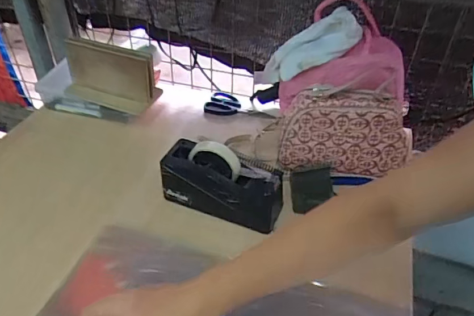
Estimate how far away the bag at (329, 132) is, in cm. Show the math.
Endpoints: (228, 138), (410, 155)
Actual span: about 33.9 cm
Span in the image = sqrt((410 - 228)^2 + (155 - 138)^2) = 183 px
Focal length: about 410 px
Distance = focal length * actual span / span in the image = 410 * 33.9 / 183 = 76.0 cm
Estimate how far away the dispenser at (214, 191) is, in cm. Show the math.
Endpoints: (159, 161), (283, 203)
Actual span: about 21.6 cm
Span in the image = sqrt((283 - 159)^2 + (203 - 161)^2) = 131 px
Distance = focal length * actual span / span in the image = 410 * 21.6 / 131 = 67.6 cm
